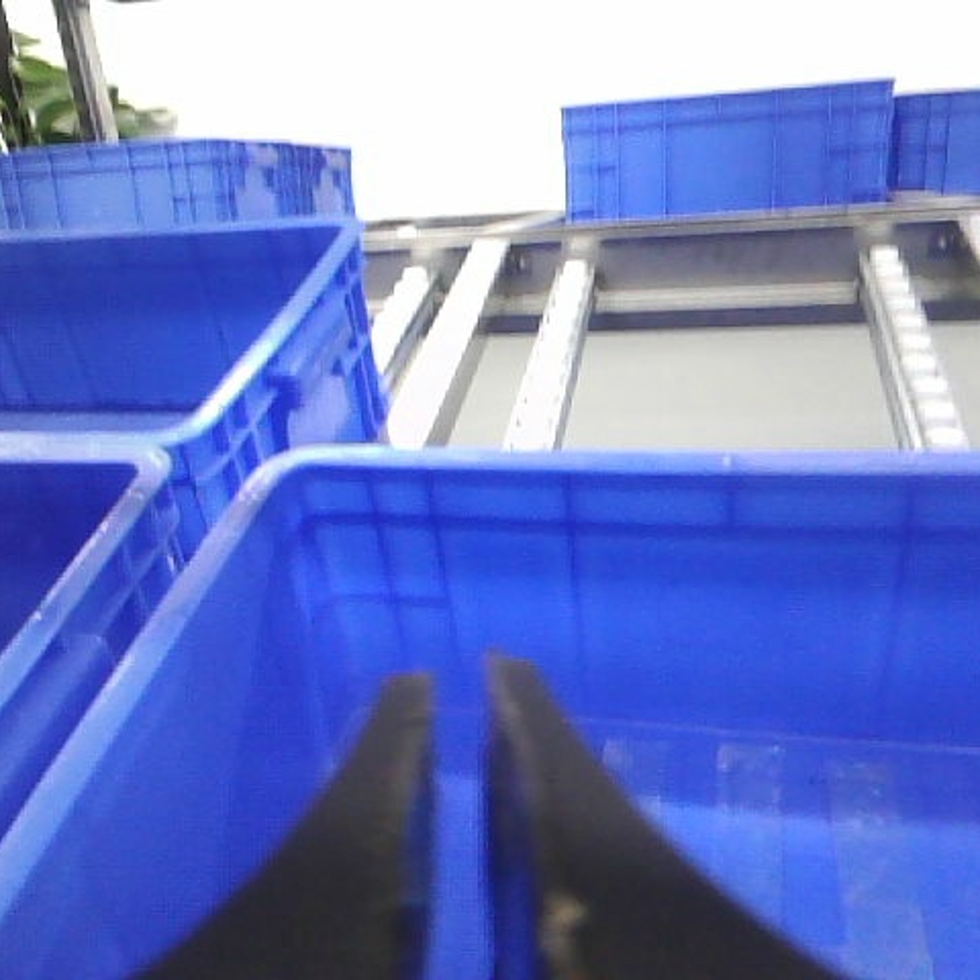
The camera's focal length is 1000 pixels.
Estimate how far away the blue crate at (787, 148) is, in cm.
130.3
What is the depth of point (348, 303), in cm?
72.0
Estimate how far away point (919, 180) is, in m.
1.629
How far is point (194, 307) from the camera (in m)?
0.820
